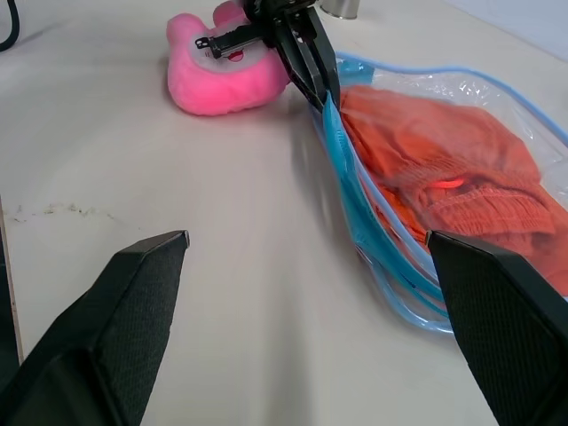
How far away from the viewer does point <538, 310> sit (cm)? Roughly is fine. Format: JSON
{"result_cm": 6}

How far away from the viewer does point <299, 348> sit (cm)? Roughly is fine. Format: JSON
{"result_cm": 17}

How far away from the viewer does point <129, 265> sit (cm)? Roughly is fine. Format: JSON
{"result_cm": 7}

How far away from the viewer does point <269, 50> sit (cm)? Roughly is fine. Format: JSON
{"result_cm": 26}

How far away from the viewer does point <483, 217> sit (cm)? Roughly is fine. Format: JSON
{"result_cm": 19}

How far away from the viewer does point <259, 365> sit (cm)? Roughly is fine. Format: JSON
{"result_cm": 16}

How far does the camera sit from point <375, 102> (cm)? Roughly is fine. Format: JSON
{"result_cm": 26}

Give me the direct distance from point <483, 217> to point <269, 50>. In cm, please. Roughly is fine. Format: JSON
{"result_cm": 19}

